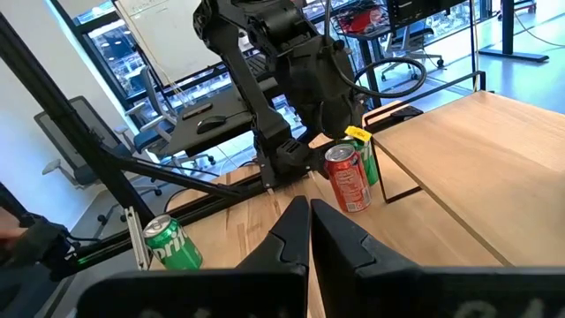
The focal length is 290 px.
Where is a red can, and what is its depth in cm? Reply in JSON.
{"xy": [344, 163], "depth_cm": 48.8}
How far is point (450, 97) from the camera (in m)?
2.447
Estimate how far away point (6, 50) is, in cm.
49.0
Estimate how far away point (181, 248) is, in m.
0.521
